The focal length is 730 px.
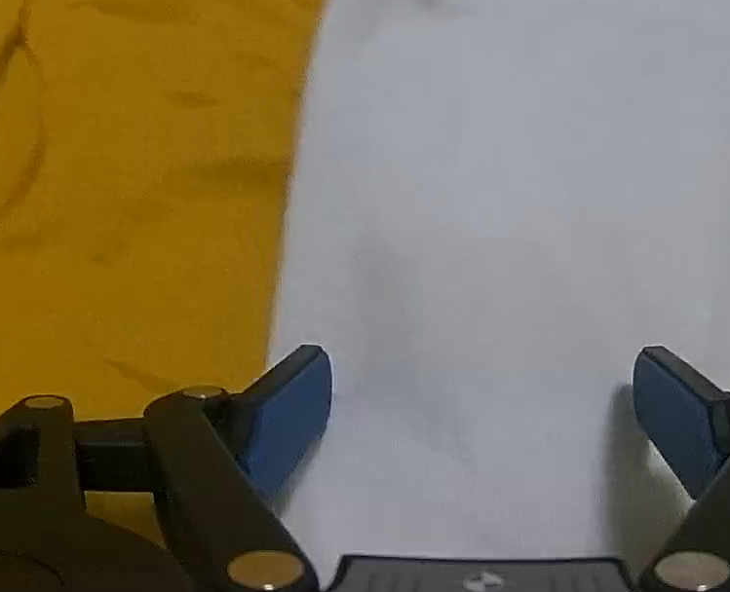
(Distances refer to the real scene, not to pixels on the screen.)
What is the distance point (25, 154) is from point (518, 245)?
13.8 centimetres

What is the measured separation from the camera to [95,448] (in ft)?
0.309

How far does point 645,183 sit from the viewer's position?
19.9 cm

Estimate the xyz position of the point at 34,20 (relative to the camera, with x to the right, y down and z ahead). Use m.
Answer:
(-0.112, -0.084, 0.207)

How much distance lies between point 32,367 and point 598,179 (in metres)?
0.161

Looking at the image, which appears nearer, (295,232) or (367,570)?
(367,570)

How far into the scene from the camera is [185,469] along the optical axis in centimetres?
8.6

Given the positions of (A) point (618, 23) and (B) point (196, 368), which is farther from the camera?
(A) point (618, 23)

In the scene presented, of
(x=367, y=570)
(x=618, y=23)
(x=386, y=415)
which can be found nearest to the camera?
(x=367, y=570)

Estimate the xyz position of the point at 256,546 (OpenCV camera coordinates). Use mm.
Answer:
(-12, 26, 71)

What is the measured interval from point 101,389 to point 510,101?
0.140m

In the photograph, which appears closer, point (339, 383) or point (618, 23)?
point (339, 383)

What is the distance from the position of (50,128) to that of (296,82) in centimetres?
7.6

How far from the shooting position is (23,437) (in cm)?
9.0

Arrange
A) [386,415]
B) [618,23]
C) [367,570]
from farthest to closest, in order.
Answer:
[618,23], [386,415], [367,570]

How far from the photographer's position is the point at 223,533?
0.073 meters

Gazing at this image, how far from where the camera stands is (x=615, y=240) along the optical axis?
0.189 m

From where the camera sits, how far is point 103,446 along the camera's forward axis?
0.095m

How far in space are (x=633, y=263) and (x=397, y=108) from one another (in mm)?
79

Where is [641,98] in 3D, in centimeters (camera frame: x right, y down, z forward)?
(8.9, -6.3, 21.4)

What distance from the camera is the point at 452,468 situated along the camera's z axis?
0.161 metres

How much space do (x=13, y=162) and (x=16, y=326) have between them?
49 millimetres

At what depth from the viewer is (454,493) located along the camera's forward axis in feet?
0.522
